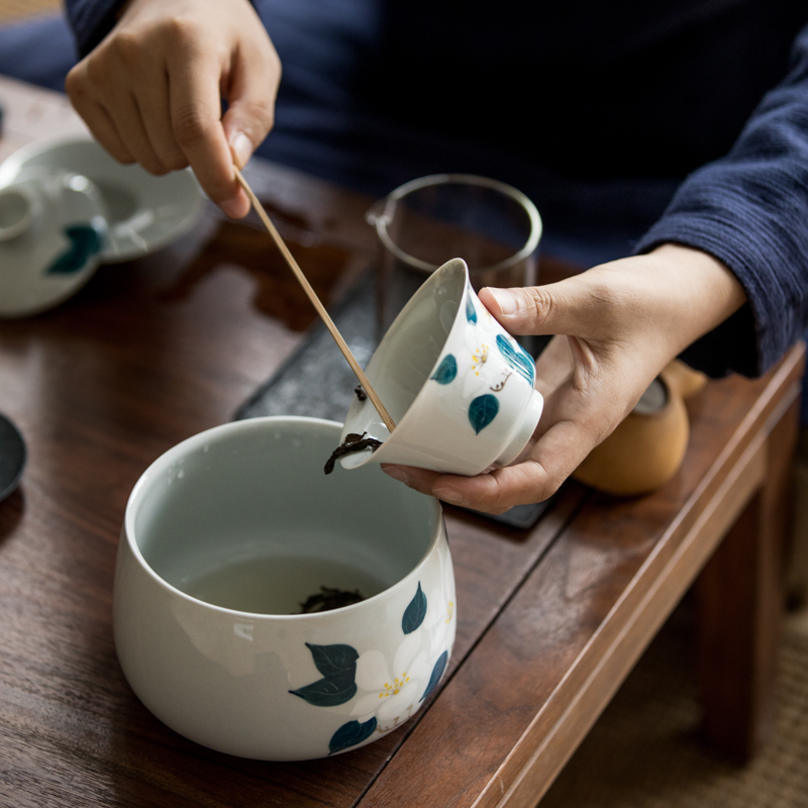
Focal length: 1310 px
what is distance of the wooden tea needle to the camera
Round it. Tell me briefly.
Around 51 centimetres.
